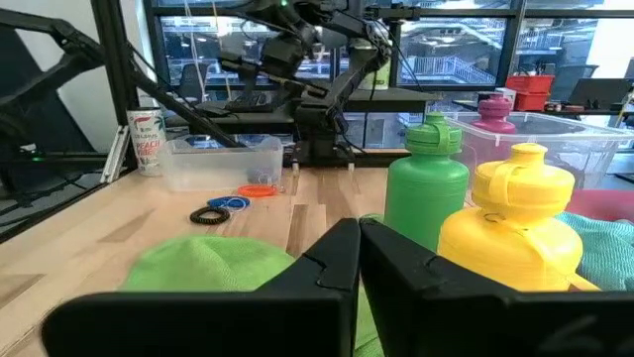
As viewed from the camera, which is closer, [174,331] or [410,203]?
[174,331]

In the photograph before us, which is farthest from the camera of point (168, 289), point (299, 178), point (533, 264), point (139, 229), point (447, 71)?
point (447, 71)

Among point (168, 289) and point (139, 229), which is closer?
point (168, 289)

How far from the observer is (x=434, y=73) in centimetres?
209.7

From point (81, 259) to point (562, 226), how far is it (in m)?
0.45

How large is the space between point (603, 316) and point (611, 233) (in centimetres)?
31.7

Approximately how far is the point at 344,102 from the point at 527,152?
546mm

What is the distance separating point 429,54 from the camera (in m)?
2.05

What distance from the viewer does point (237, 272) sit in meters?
0.30

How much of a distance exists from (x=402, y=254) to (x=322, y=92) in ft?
2.05

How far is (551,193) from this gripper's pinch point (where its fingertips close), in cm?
12.6

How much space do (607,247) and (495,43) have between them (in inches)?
87.03

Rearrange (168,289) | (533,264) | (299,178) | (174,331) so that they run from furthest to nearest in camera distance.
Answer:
1. (299,178)
2. (168,289)
3. (533,264)
4. (174,331)

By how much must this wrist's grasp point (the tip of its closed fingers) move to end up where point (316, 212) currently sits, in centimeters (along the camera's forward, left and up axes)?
(38.5, 1.2, -3.2)

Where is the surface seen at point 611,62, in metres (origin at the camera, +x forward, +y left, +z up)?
(2.252, -2.061, 0.817)

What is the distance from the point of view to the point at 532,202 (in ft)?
0.55

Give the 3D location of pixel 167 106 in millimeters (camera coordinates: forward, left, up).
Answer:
(671, 311, 152)

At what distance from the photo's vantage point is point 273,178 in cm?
59.8

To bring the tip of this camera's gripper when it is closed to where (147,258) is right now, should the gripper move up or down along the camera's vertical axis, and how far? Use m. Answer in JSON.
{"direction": "down", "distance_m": 0.058}

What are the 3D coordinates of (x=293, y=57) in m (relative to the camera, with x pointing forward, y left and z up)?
(0.554, 0.041, 0.209)

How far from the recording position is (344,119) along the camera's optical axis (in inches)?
27.97

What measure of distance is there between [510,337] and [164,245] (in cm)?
34.3

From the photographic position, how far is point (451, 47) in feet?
6.70

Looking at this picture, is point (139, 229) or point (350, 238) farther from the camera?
point (139, 229)

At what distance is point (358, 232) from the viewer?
91 mm

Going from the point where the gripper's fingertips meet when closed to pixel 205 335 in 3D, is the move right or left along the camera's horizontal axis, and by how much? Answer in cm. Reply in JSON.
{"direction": "left", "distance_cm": 2.3}

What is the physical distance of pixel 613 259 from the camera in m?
0.25
